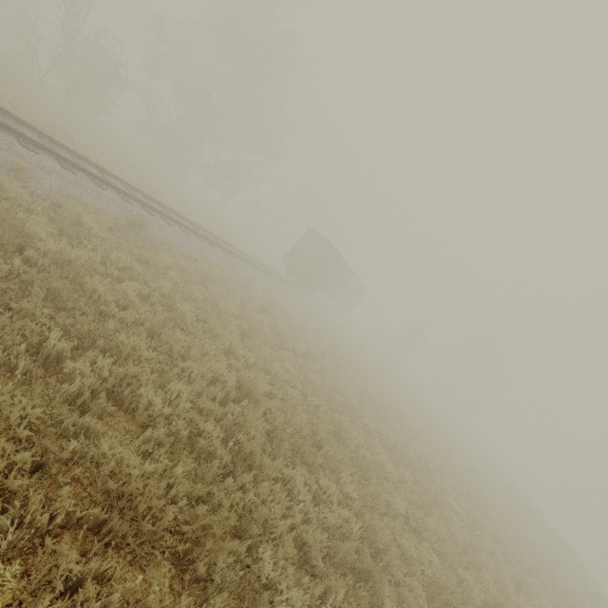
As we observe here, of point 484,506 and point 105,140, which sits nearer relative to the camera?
point 484,506

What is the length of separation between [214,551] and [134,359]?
3.25m

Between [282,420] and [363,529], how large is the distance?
2.53m

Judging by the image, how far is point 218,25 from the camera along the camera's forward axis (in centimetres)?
2602

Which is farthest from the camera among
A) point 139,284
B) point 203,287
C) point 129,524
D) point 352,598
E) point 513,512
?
point 513,512

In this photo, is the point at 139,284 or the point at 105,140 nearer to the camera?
the point at 139,284

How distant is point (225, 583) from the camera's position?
3525 millimetres

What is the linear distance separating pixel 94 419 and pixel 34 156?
8.36 m

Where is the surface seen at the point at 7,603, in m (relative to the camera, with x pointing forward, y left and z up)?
(2.33, 2.28, -2.30)

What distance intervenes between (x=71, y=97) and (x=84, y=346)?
25084mm

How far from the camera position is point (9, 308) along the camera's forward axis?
13.6ft

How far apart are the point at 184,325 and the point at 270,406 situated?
9.34ft

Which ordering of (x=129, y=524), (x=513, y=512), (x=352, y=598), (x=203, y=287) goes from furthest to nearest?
(x=513, y=512)
(x=203, y=287)
(x=352, y=598)
(x=129, y=524)

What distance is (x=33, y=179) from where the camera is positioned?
294 inches

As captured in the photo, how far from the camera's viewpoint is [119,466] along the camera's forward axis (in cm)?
354

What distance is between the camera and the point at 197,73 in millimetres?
29812

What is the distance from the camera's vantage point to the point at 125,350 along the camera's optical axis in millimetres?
4938

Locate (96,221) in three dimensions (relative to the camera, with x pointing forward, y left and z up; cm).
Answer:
(798, 545, 216)

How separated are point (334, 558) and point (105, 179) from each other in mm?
13321

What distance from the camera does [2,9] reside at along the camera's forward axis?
30.4 metres

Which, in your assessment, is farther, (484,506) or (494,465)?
(494,465)
